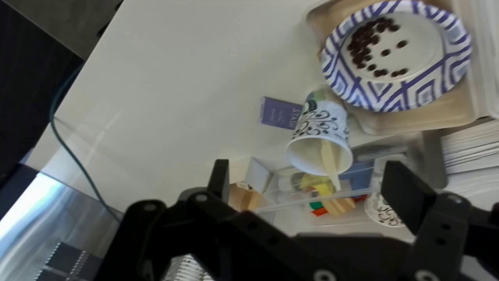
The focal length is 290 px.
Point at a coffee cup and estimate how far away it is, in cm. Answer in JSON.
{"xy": [317, 123], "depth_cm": 36.8}
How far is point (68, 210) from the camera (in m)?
1.19
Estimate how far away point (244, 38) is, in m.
0.40
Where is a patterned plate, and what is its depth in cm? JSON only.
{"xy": [423, 45], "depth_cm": 31.9}
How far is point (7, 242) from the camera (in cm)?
102.6
